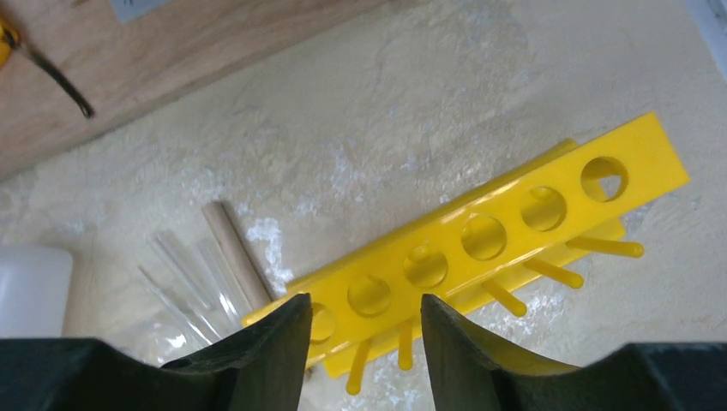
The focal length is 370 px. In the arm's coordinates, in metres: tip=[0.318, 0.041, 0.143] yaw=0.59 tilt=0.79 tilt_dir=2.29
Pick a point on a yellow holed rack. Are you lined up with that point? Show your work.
Yellow holed rack: pixel (501, 237)
Going straight down, the gripper lands at: (375, 285)
Gap right in the picture ≈ 0.063 m
Gap up in the picture ≈ 0.024 m
Picture right, in the arm's axes = (cos(yaw), sin(yaw)) = (cos(0.59), sin(0.59)) = (0.831, 0.556)
Picture up, in the arm's axes = (-sin(yaw), cos(yaw)) = (-0.556, 0.831)
Move = gap right * picture right + gap up * picture up = 0.063 * (0.831, 0.556) + 0.024 * (-0.556, 0.831) = (0.039, 0.055) m
Goal = tip + move = (0.318, 0.041) + (0.039, 0.055) = (0.357, 0.096) m
Distance to move = sqrt(0.039^2 + 0.055^2) = 0.067 m
Lined up (within 0.02 m)? 0.067 >= 0.02, so no
